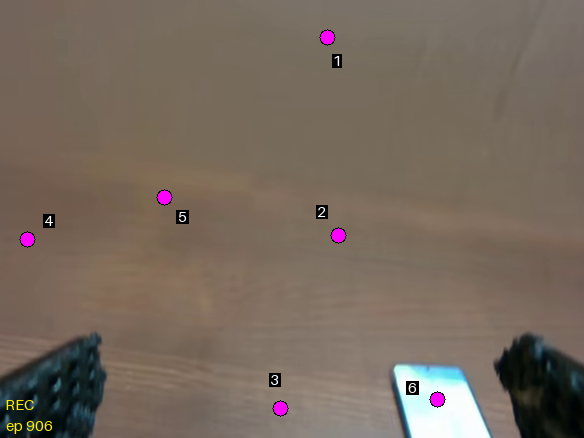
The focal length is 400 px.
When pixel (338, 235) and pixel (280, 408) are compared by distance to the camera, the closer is pixel (280, 408).
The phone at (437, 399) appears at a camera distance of 14.5 in.
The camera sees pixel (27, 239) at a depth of 18.8 in.
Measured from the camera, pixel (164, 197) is 23.3 in away.
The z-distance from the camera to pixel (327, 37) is 22.1 in.
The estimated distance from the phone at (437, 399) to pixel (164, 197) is 17.5 in.
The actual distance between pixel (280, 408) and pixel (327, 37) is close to 18.9 in.
